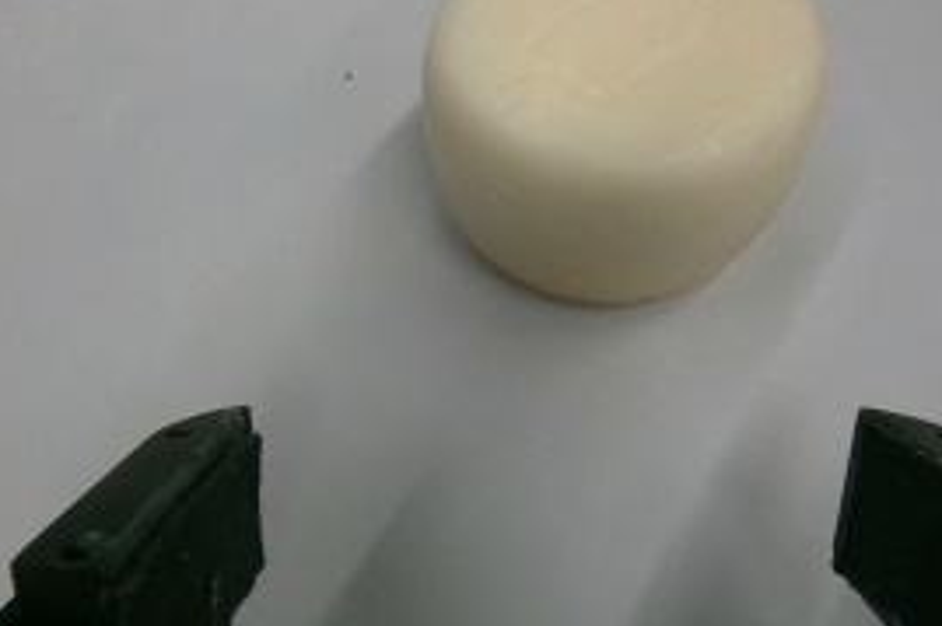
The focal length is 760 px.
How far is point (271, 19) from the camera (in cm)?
17.3
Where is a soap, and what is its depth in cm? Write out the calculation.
Pixel: (625, 131)
Edge pixels: (428, 143), (807, 143)
Apparent size = 807 − 428 = 379 px
True size ≈ 5.8 cm
Distance from the camera = focal length × true size ÷ apparent size = 760 × 5.8 ÷ 379 = 11.6 cm
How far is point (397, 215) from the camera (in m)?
0.15
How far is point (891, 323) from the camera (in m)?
0.13
